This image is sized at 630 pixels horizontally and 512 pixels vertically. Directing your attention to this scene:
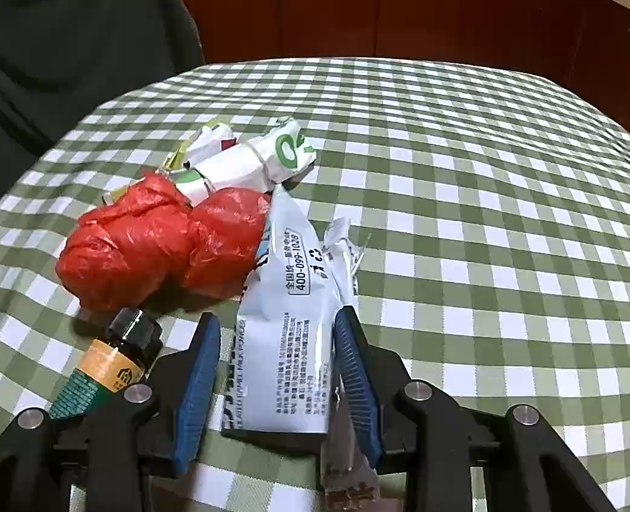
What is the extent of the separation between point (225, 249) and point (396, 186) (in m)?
0.114

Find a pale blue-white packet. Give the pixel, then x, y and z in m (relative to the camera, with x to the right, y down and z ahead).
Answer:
[292,308], at (-0.007, 0.017, 0.122)

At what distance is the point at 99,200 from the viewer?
19.7 centimetres

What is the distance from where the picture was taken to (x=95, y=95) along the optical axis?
1030 millimetres

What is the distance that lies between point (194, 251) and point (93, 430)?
0.291 ft

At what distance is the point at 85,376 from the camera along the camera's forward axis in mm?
108

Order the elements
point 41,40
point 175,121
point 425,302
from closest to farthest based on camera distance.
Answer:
point 425,302, point 175,121, point 41,40

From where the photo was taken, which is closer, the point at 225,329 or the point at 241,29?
the point at 225,329

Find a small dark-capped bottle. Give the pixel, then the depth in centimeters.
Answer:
(108, 363), 11.3 centimeters

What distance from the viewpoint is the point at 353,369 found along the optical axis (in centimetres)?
9.5

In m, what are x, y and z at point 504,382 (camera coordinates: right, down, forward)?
(0.081, 0.054, 0.136)

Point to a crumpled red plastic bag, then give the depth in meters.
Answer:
(163,248), 0.133 meters

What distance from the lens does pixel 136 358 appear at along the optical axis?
0.404 ft

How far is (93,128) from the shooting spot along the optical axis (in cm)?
25.8

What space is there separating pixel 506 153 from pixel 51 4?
134.0 centimetres

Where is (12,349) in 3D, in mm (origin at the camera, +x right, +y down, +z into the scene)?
(-139, 47, 127)

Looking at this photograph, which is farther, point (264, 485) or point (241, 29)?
point (241, 29)

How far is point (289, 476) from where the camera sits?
0.113 meters

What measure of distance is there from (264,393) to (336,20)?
128.0 cm

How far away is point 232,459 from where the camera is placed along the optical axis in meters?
0.116
